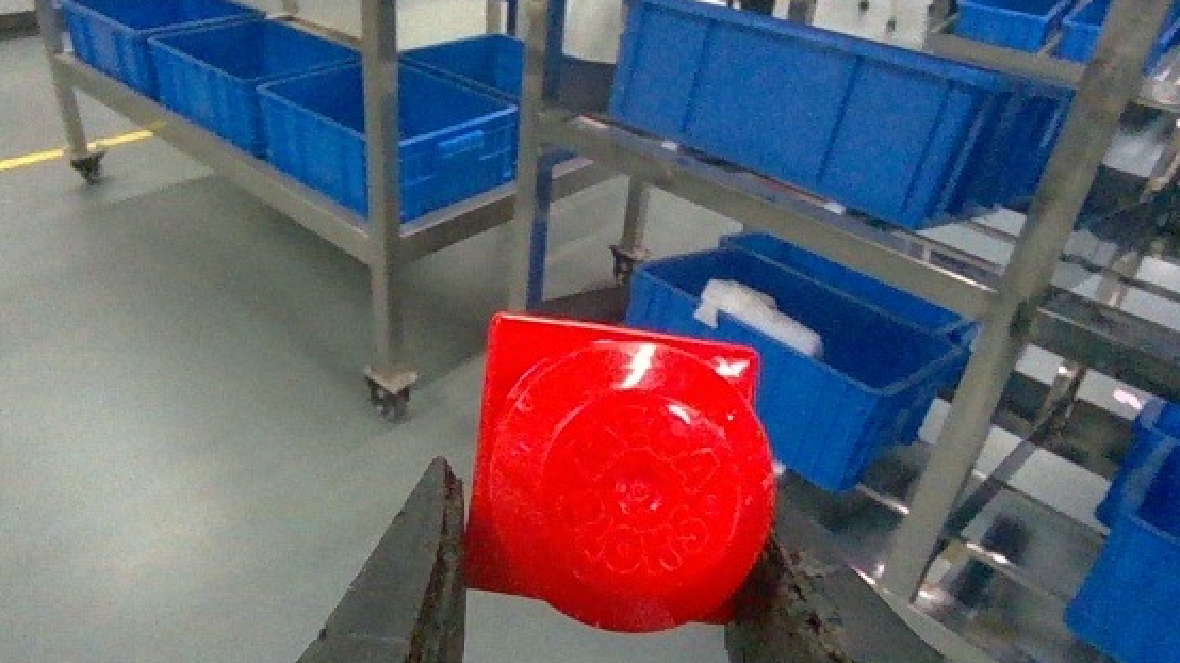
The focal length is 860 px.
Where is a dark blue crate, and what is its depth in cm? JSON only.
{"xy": [831, 412], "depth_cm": 113.9}
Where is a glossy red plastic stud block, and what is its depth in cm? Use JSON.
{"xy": [623, 465], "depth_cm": 7.9}
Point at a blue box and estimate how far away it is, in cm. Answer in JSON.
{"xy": [459, 131], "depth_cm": 152.5}
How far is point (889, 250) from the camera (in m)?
0.878
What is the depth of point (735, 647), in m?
0.084
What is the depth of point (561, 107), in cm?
121.0
